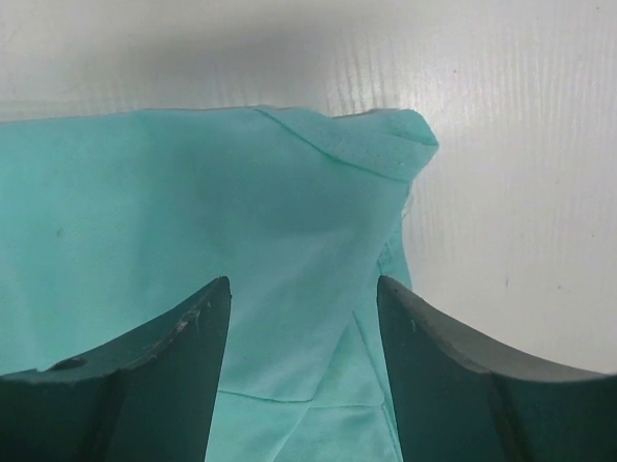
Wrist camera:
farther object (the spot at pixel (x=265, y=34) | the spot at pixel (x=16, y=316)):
the spot at pixel (x=16, y=316)
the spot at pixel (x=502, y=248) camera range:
0.196 m
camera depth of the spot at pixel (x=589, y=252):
0.198 m
